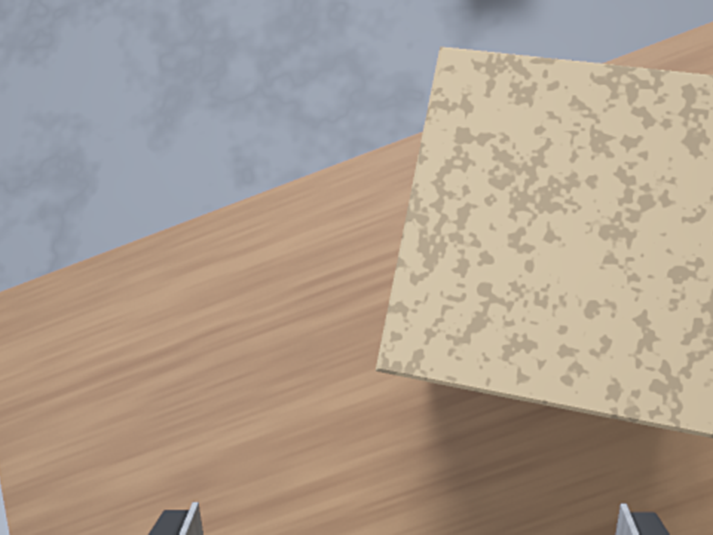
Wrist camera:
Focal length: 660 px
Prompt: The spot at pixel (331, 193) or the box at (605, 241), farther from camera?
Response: My answer is the spot at pixel (331, 193).

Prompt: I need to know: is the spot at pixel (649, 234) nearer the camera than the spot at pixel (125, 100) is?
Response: Yes

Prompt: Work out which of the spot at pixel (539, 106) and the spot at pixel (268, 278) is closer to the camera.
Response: The spot at pixel (539, 106), by the look of it.

